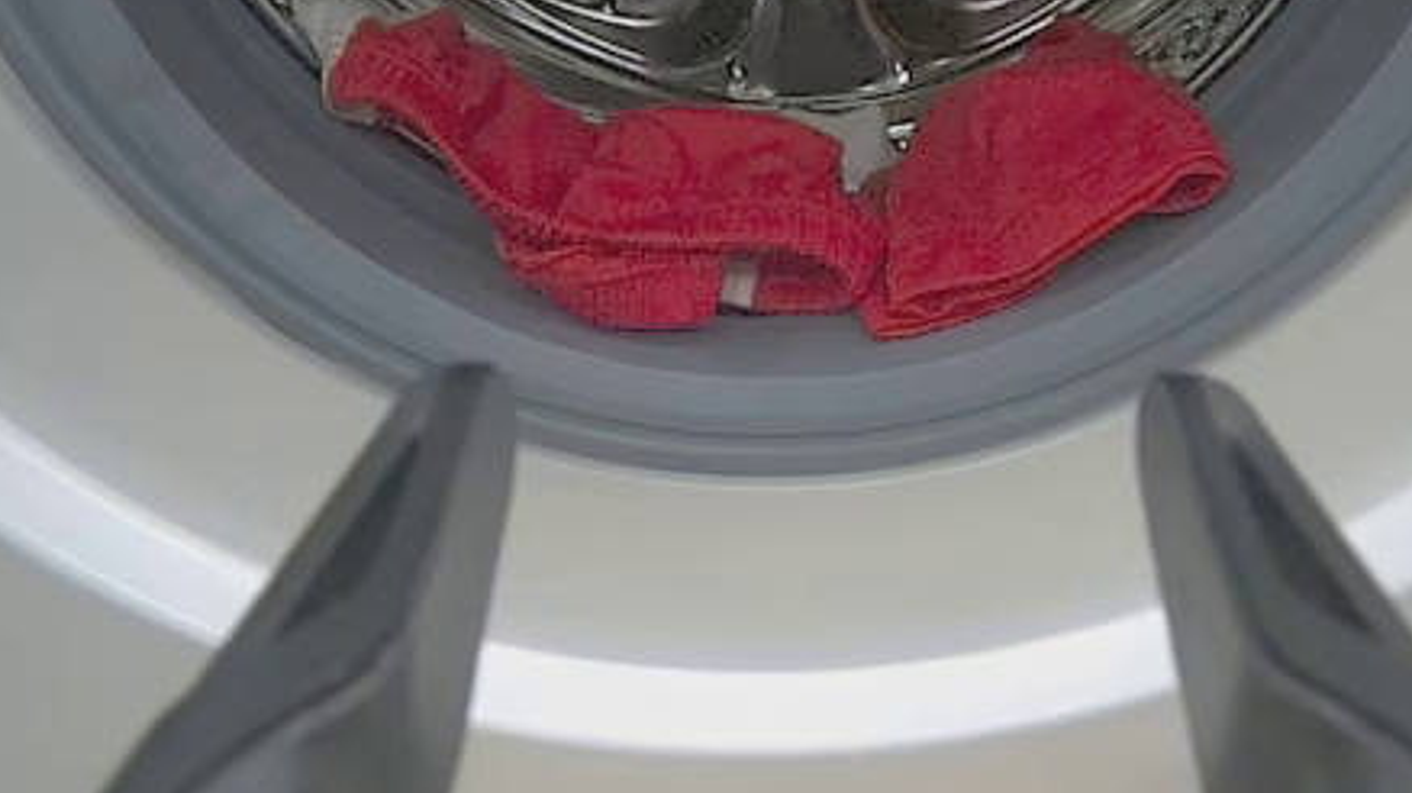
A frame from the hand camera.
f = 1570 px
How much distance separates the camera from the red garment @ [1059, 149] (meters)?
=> 0.341m
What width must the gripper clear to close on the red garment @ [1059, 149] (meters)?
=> 0.070m
